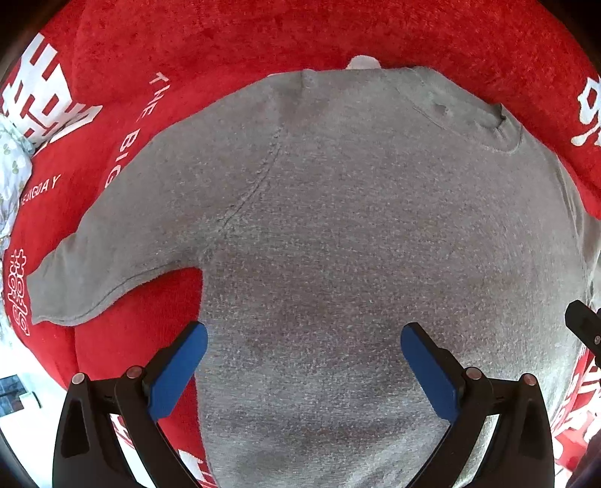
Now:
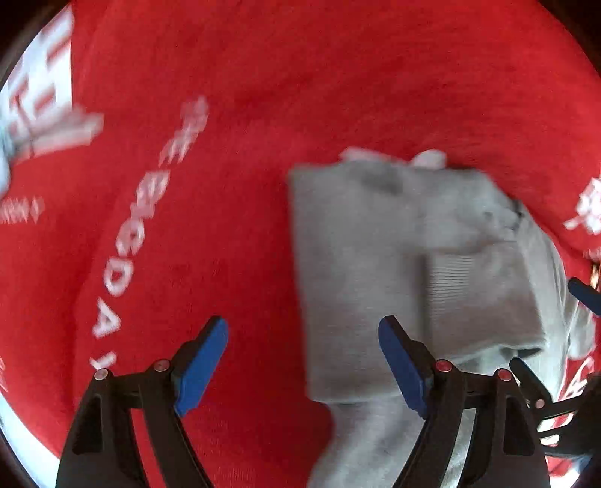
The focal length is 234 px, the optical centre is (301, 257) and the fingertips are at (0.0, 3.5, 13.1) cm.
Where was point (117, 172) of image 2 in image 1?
[109, 141]
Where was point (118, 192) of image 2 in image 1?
[110, 154]
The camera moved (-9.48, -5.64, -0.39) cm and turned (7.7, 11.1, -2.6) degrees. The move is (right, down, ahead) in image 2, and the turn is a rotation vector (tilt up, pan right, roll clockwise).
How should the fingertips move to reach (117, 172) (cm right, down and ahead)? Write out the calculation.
Same point in image 1: (109, 141)
Lens distortion: too large to triangulate
Estimated depth ≈ 17.0 cm
Right of the camera ≈ -18.7 cm
Down from the camera ≈ -8.7 cm
From the fingertips = (right, down, depth) − fingertips = (-18.7, -8.7, 17.0) − (0.0, 3.5, 13.1) = (-18.7, -12.2, 3.9) cm
Would closing now pinch that exact spot? no
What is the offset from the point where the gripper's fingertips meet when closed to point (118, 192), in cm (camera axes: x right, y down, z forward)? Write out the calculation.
Same point in image 1: (110, 154)
Lens distortion: too large to triangulate
Estimated depth ≈ 16.7 cm
Right of the camera ≈ -17.5 cm
Down from the camera ≈ -6.2 cm
From the fingertips = (right, down, depth) − fingertips = (-17.5, -6.2, 16.7) − (0.0, 3.5, 13.1) = (-17.5, -9.7, 3.6) cm
Would closing now pinch that exact spot? no
